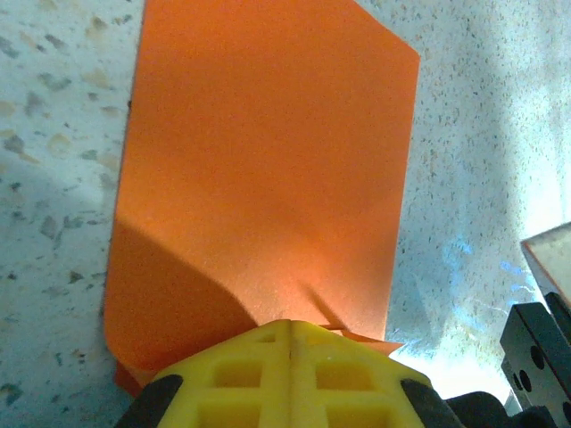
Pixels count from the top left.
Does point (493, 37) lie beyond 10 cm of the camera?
yes
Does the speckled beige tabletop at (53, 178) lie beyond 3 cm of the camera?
yes
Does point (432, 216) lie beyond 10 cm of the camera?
yes
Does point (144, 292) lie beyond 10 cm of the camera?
no
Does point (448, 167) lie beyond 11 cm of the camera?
yes
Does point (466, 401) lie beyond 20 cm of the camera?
no
